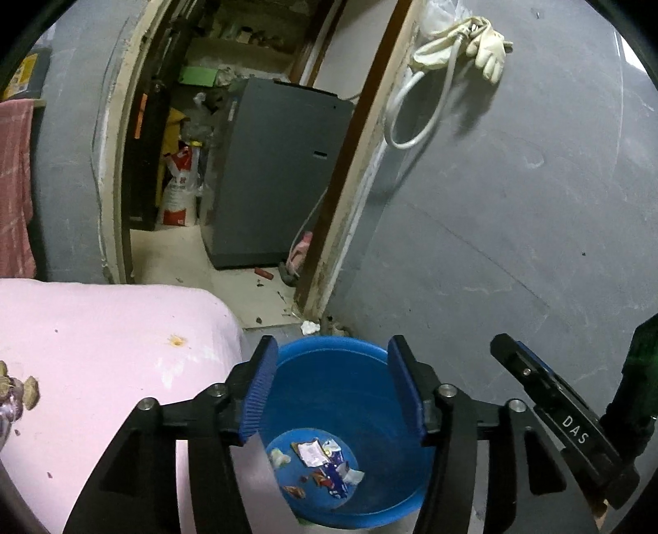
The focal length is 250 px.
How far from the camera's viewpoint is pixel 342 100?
894 millimetres

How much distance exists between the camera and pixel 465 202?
56.5cm

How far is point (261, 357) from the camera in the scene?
0.10 meters

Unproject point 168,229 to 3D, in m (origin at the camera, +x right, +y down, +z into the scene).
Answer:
(-0.952, -0.279, 1.243)

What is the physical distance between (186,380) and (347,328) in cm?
85.6

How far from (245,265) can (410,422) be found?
1.16 metres

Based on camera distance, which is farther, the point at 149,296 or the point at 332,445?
the point at 332,445

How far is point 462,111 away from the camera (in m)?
0.52

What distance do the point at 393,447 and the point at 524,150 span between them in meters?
0.69

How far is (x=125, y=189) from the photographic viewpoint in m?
0.49

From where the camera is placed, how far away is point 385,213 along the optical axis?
0.81 m

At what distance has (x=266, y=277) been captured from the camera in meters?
1.17

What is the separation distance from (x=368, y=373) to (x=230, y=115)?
39.84 inches

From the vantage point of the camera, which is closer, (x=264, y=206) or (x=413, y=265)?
(x=413, y=265)

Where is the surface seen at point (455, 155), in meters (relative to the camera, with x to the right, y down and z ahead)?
(0.342, -0.333, 0.570)

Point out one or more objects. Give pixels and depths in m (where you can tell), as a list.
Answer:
- pink-covered table (103, 349)
- grey wall (514, 226): 0.457 m
- grey appliance (272, 177): 0.952 m
- blue plastic bucket (370, 485): 0.363 m

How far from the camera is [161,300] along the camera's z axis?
205 mm

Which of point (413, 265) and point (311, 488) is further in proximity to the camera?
point (413, 265)
